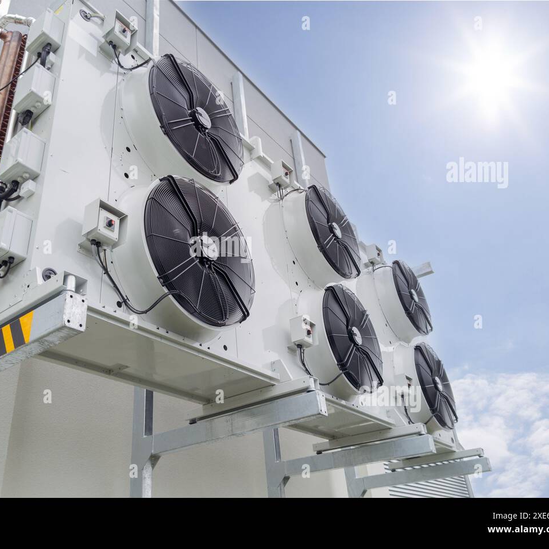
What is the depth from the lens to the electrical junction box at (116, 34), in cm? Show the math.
Edge pixels: (112, 12), (112, 57)
Real size across the view ≈ 25.4 cm
Apparent size = 57 − 12 = 45 px
Focal length ≈ 510 px
Depth = focal length × real size ÷ apparent size = 510 × 25.4 ÷ 45 = 287.9 cm
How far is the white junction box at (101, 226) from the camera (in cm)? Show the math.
Edge pixels: (101, 199), (90, 243)
Real size across the view ≈ 19.6 cm
Apparent size = √((101 − 90)² + (243 − 199)²) = 45 px
Depth = focal length × real size ÷ apparent size = 510 × 19.6 ÷ 45 = 222.1 cm
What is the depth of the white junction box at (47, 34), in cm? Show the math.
Edge pixels: (51, 11), (51, 51)
Real size across the view ≈ 20.8 cm
Apparent size = 51 − 11 = 40 px
Depth = focal length × real size ÷ apparent size = 510 × 20.8 ÷ 40 = 265.2 cm
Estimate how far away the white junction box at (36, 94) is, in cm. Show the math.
Edge pixels: (42, 66), (32, 117)
Real size across the view ≈ 25.7 cm
Apparent size = √((42 − 32)² + (117 − 66)²) = 52 px
Depth = focal length × real size ÷ apparent size = 510 × 25.7 ÷ 52 = 252.1 cm
